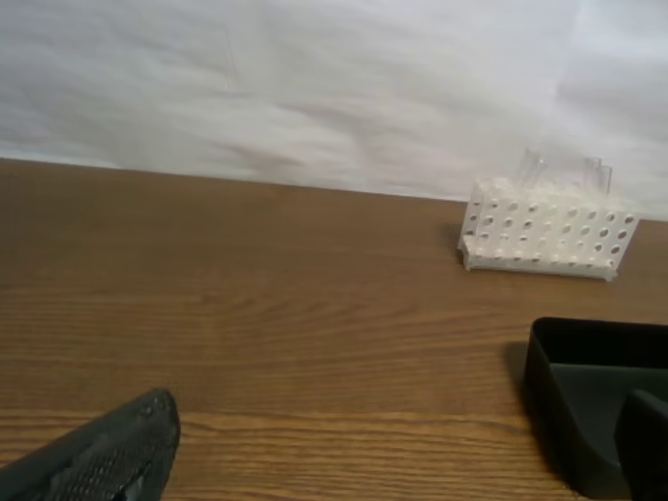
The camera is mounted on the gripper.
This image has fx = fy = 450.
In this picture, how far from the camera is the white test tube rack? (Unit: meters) 0.480 m
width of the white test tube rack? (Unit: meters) 0.100 m
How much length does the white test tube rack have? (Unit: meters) 0.185 m
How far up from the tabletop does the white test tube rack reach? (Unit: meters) 0.096 m
